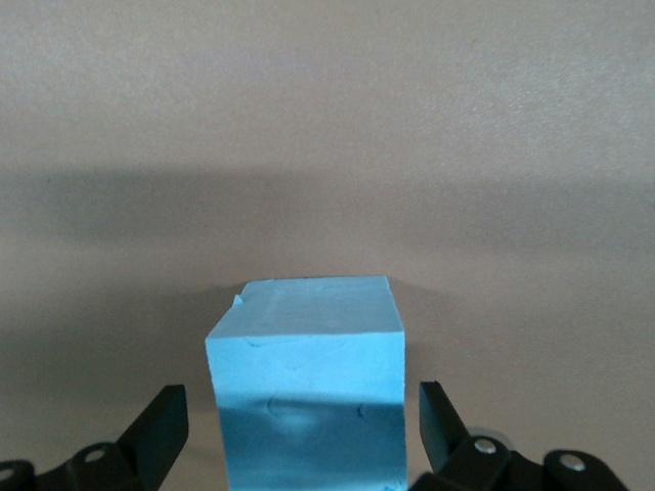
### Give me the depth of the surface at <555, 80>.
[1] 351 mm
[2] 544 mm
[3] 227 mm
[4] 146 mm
4

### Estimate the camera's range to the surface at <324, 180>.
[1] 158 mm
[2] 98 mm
1

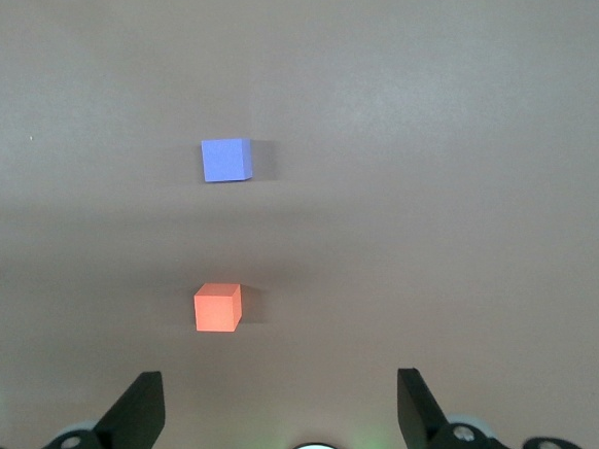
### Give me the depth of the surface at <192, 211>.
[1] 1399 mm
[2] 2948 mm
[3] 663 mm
3

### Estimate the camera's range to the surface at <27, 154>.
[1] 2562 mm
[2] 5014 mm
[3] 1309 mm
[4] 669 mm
4

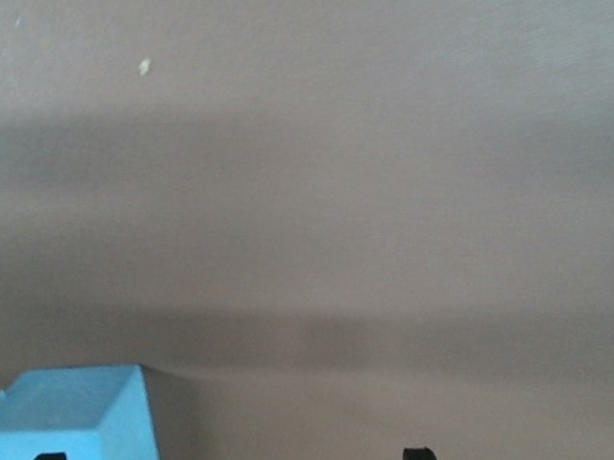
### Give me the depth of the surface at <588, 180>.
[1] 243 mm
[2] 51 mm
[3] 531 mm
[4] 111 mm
1

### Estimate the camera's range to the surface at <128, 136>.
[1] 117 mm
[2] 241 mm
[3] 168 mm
2

